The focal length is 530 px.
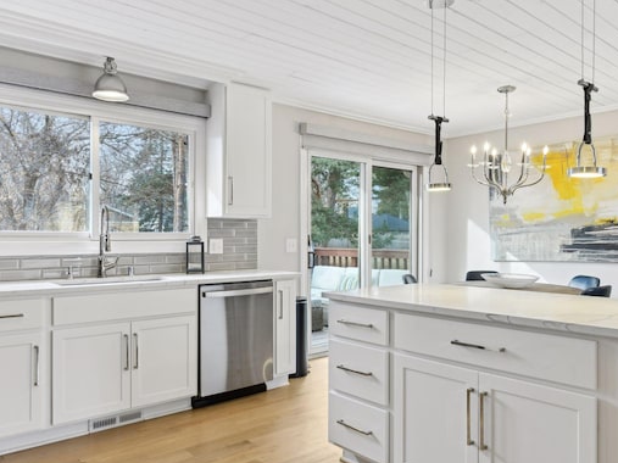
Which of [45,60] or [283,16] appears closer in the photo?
[283,16]

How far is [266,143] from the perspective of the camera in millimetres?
4213

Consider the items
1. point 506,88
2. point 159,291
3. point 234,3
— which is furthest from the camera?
point 506,88

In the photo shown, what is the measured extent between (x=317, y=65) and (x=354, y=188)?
1.76 metres

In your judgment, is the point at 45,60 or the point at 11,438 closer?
the point at 11,438

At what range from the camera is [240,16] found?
2904 mm

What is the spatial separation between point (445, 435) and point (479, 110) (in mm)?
3588

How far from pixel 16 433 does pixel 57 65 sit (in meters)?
2.25

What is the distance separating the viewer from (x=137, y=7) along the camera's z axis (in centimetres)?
282

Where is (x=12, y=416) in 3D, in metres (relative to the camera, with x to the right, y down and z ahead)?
(-1.53, 0.96, 2.78)

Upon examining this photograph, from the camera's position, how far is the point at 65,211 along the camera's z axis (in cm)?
357

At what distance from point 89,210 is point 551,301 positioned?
9.69 feet

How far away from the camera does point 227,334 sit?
362 centimetres

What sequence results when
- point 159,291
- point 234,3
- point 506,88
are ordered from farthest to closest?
point 506,88
point 159,291
point 234,3

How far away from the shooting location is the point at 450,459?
204cm

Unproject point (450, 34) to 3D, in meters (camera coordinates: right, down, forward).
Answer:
(0.83, -1.15, 3.06)

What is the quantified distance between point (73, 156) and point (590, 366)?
10.8 feet

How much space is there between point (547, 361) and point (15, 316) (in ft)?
8.42

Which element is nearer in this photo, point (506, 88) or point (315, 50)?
point (315, 50)

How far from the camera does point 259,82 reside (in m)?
4.08

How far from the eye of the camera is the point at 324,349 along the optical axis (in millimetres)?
4927

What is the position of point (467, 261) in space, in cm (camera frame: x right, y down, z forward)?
(177, 33, 577)

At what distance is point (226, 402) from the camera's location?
364 centimetres
